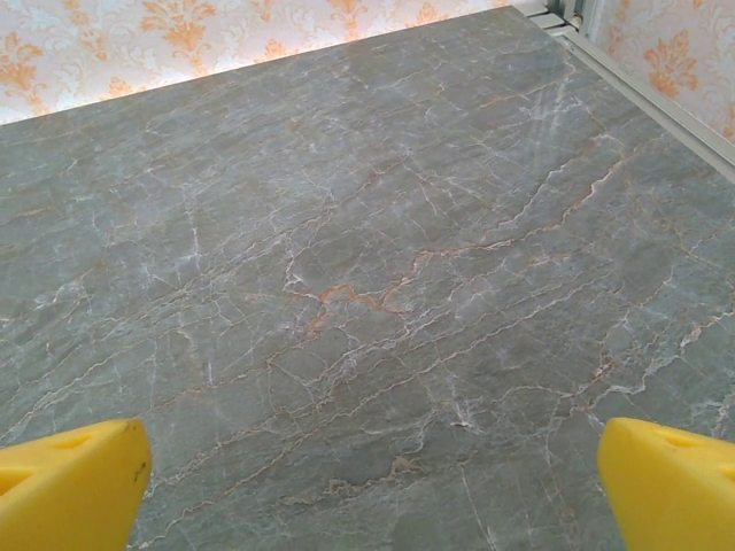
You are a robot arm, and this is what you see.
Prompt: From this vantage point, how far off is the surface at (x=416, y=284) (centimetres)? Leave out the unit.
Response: 20.6

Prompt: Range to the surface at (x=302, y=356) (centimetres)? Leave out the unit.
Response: 18.9

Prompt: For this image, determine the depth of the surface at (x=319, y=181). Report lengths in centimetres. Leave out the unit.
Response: 26.3

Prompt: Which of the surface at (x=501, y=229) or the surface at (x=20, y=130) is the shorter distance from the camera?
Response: surface at (x=501, y=229)

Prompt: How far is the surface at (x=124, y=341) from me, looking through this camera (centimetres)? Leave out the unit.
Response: 20.6

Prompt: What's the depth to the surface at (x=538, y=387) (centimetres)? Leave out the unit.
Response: 16.8

